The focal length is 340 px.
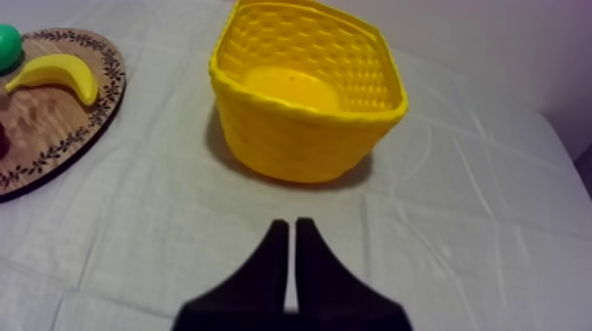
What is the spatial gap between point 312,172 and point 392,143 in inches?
5.87

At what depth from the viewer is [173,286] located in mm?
235

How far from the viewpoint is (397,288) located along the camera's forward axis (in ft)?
0.946

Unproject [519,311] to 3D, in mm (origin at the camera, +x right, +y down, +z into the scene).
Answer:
(237, 161, 302)

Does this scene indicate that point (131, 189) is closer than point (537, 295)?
Yes

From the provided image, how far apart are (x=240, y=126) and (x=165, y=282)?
0.139m

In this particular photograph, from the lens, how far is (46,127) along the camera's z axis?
282 mm

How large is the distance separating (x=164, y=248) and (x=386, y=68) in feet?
0.938

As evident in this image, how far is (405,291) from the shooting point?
0.288m

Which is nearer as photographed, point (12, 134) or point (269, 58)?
point (12, 134)

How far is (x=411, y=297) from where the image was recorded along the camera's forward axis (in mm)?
286

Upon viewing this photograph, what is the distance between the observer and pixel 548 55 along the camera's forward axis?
581 mm

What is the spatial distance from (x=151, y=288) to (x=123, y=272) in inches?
1.01

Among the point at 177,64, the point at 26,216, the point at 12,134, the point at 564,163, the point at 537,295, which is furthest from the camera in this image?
the point at 564,163

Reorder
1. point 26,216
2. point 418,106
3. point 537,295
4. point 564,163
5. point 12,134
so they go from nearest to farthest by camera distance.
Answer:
1. point 26,216
2. point 12,134
3. point 537,295
4. point 418,106
5. point 564,163

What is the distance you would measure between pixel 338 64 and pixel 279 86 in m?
0.083

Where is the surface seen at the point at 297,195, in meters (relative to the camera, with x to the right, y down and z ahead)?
(-0.008, 0.028, 0.326)

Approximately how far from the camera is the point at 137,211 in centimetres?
26.5

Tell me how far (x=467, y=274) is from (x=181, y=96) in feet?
1.216

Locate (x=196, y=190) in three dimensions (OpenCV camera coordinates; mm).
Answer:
(-98, 21, 297)

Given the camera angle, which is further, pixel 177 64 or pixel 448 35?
pixel 448 35

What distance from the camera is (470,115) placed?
53.2 centimetres

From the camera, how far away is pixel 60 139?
0.274 metres
